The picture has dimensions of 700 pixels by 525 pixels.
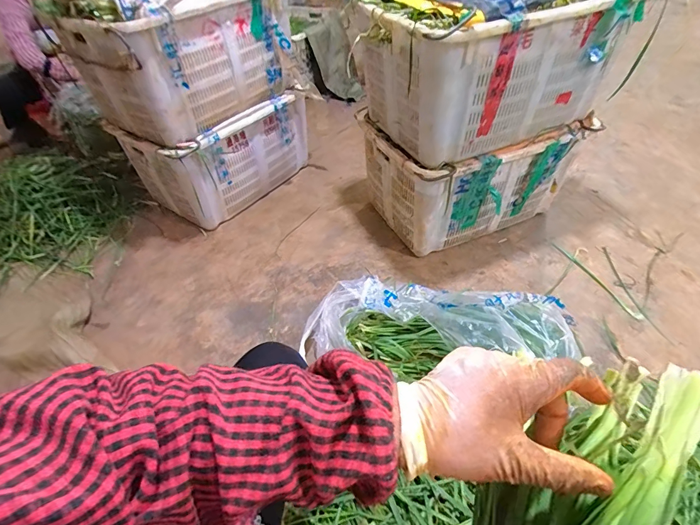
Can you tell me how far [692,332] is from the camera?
108.9cm

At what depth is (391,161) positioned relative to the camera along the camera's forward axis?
1.168 m

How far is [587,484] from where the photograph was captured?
0.228m

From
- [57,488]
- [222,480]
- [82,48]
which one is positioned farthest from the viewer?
[82,48]

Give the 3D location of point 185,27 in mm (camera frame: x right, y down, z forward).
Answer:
(-444, -636, 1015)

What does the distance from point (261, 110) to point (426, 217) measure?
2.378ft

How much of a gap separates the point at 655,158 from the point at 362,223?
148.2 centimetres

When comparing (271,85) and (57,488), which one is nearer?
(57,488)

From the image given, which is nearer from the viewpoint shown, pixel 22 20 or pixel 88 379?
pixel 88 379

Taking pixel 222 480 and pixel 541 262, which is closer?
pixel 222 480

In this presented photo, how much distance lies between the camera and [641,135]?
1.954 m

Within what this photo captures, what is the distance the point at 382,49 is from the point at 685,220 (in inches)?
52.61

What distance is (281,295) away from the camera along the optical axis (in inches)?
48.61

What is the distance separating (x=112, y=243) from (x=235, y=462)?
1.503m

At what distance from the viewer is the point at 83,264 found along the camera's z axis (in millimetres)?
1354

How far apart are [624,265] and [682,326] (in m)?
0.249

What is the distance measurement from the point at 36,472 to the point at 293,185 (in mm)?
1531

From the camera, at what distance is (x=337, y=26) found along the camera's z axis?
2.290 m

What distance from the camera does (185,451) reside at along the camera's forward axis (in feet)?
0.802

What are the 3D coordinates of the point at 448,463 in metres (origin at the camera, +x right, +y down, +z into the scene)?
(0.061, 0.123, 0.230)

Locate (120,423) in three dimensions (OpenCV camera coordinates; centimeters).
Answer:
(-14.5, 10.2, 23.7)

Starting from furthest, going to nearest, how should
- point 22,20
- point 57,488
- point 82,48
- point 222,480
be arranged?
1. point 22,20
2. point 82,48
3. point 222,480
4. point 57,488

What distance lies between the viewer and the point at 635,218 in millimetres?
1455
